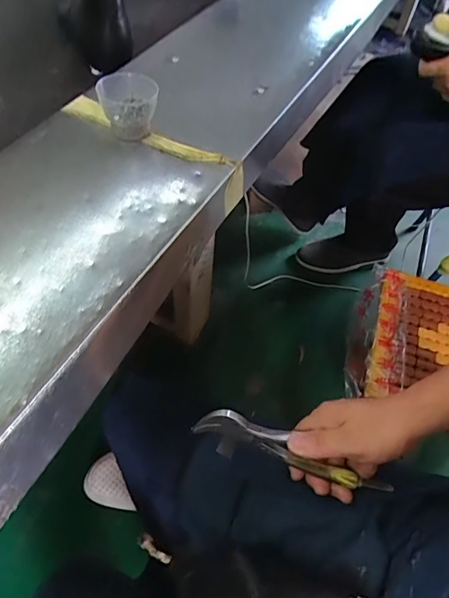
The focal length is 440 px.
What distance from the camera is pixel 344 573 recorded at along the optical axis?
1.224 feet

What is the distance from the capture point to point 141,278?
387 millimetres

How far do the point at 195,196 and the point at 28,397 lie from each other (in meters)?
0.244

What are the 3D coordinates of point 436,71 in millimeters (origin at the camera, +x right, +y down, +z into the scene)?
(345, -371, 716)

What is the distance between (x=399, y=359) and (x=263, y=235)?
2.830 feet

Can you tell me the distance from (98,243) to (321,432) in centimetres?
27.2

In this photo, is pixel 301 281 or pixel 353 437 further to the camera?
pixel 301 281

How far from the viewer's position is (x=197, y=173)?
46.7 cm

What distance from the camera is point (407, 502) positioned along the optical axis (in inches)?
16.09

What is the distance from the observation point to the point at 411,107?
0.763 meters

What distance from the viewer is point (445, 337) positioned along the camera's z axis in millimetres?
635

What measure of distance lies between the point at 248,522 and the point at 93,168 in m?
0.394

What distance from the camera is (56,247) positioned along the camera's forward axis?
15.87 inches

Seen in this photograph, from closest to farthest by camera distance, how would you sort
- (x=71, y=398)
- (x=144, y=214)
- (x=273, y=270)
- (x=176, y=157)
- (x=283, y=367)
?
(x=71, y=398) < (x=144, y=214) < (x=176, y=157) < (x=283, y=367) < (x=273, y=270)

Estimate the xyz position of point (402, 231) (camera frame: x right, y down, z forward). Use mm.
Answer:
(511, -193, 1261)

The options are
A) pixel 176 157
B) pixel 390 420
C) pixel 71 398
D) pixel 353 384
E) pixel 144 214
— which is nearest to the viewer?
pixel 71 398

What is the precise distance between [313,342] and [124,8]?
845 millimetres

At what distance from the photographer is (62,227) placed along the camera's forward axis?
1.357ft

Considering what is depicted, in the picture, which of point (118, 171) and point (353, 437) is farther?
point (118, 171)

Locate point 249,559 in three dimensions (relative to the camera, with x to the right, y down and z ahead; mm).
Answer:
(21, 218, 367)

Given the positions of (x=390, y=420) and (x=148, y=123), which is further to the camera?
(x=148, y=123)

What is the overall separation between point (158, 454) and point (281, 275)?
2.578 feet

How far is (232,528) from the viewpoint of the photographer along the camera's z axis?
44.0cm
